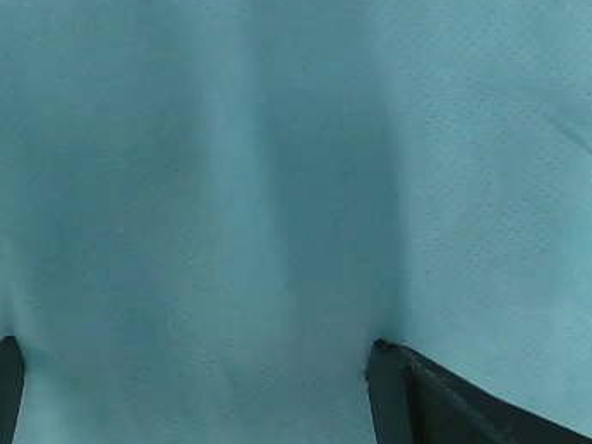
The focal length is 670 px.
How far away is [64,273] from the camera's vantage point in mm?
145

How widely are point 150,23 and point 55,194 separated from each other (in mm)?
41

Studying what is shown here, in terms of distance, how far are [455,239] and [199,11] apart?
72 mm

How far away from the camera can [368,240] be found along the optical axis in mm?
149

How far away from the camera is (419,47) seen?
14.4 cm

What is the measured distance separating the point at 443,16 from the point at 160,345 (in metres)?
0.09

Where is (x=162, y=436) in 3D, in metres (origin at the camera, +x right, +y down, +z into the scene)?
(-0.031, 0.051, 0.153)

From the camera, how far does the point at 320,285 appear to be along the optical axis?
5.91 inches

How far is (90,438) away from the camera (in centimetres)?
15.1

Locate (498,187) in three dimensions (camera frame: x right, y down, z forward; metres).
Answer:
(0.042, -0.007, 0.150)

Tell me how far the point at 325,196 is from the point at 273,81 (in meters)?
0.03

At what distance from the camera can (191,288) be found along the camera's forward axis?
0.485 ft

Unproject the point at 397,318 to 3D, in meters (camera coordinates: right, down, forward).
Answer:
(0.022, 0.022, 0.153)

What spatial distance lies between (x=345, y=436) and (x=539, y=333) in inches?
1.94

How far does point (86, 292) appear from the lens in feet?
0.48

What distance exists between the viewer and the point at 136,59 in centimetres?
13.9

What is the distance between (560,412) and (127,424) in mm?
100

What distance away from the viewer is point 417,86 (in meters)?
0.14
